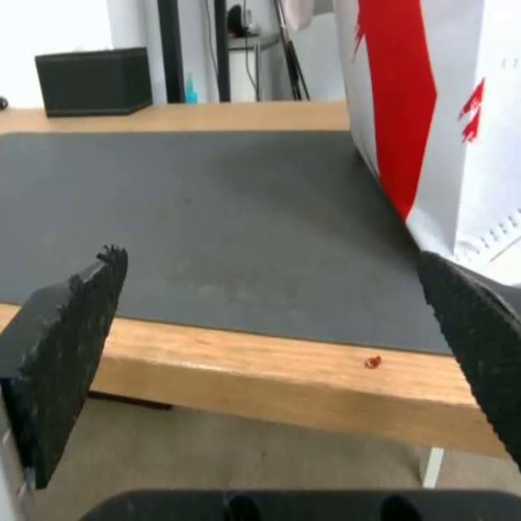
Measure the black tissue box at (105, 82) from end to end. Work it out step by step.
Real size ~ 23.0 cm
Edge pixels: (40, 87), (150, 79)
Apparent size = sqrt((150 - 40)**2 + (87 - 79)**2) = 110 px
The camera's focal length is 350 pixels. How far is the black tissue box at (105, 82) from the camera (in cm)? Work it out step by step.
Depth = focal length * real size / apparent size = 350 * 23.0 / 110 = 73.2 cm
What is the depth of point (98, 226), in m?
0.330
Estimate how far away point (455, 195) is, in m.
0.194
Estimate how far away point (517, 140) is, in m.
0.177
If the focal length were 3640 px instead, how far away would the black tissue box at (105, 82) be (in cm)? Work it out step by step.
Depth = focal length * real size / apparent size = 3640 * 23.0 / 110 = 761.1 cm
